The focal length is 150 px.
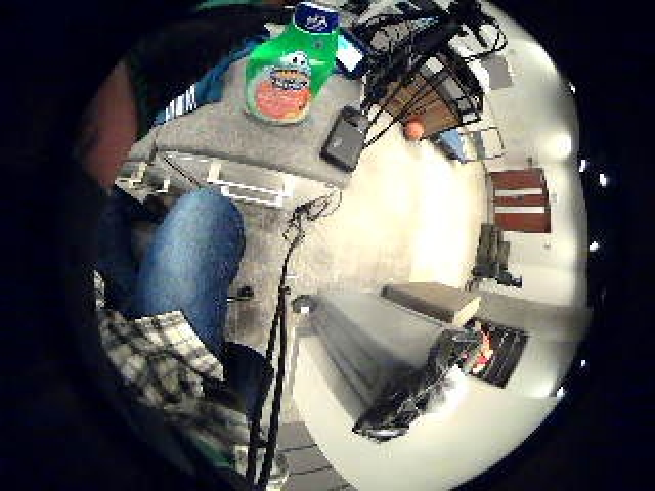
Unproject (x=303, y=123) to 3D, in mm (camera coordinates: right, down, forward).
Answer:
(-55, -219, 253)

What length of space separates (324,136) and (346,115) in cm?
6.9

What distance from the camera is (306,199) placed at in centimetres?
74.7

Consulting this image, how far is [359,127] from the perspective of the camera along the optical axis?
0.281 metres

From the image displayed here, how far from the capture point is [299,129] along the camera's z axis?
0.820 ft

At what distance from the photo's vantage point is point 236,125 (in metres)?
0.197

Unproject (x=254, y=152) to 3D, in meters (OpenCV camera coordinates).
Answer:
(-0.127, -0.139, 0.217)

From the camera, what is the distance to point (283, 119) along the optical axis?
23.4cm

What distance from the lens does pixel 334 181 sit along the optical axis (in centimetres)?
28.3

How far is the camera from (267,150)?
226mm

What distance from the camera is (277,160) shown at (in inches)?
9.25

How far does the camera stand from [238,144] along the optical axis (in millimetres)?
203

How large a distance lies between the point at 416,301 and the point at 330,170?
0.877 meters

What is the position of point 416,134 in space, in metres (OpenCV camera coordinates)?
(0.680, -0.831, 0.996)

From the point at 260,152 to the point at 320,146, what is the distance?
11.3cm

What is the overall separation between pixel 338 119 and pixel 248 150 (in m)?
0.187

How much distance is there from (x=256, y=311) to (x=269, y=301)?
0.086 metres
